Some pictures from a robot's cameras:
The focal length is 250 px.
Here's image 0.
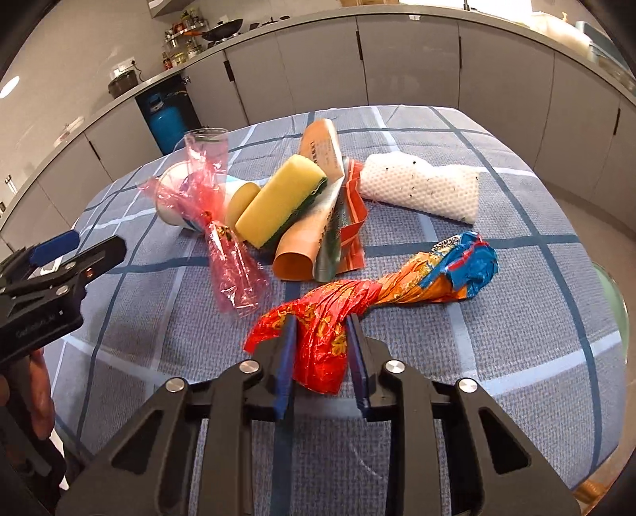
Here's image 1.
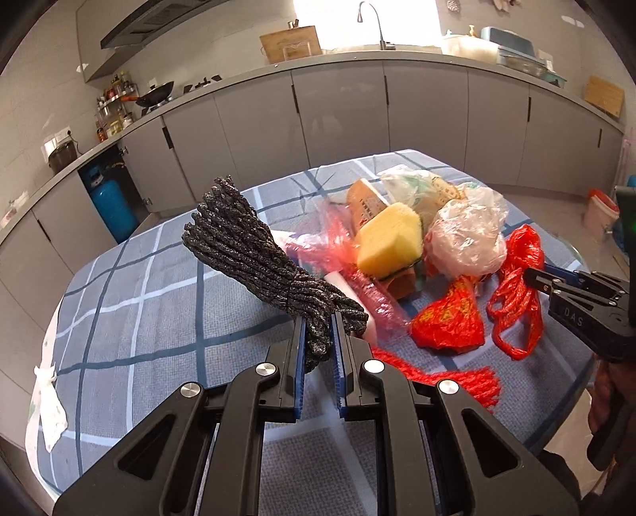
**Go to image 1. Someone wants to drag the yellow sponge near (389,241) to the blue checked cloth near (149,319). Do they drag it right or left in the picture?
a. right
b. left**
b

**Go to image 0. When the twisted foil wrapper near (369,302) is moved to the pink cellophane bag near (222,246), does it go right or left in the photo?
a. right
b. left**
b

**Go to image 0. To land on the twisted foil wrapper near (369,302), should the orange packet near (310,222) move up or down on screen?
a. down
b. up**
a

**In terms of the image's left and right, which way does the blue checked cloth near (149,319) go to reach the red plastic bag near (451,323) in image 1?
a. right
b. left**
a

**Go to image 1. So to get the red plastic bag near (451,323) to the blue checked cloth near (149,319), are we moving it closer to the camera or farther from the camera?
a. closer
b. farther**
b

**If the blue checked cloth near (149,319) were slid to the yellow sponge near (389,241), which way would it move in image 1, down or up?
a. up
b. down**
a

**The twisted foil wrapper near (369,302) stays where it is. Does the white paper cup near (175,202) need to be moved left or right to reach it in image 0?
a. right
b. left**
a

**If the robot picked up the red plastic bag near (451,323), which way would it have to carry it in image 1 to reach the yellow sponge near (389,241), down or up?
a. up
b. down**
a

